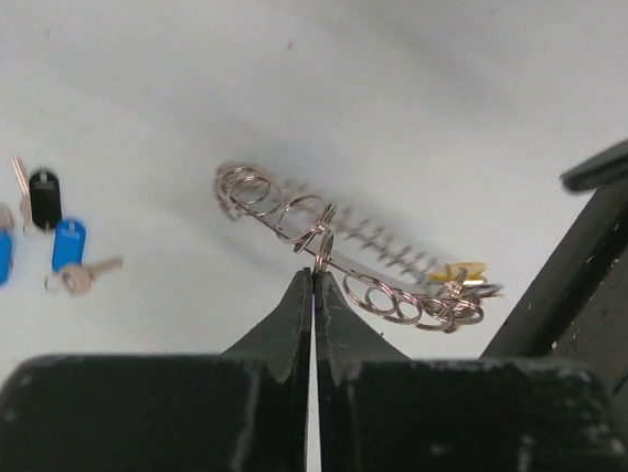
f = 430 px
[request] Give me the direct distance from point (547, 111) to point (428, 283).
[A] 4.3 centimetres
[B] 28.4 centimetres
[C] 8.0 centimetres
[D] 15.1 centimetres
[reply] D
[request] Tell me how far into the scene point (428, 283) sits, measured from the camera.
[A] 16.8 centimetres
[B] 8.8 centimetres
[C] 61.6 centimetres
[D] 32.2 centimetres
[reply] D
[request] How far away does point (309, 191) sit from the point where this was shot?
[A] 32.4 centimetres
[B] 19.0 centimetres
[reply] A
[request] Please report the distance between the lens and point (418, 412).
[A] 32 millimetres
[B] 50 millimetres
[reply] A
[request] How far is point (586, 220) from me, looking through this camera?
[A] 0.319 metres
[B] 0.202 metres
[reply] A
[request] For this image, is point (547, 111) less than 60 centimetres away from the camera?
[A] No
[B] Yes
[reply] B
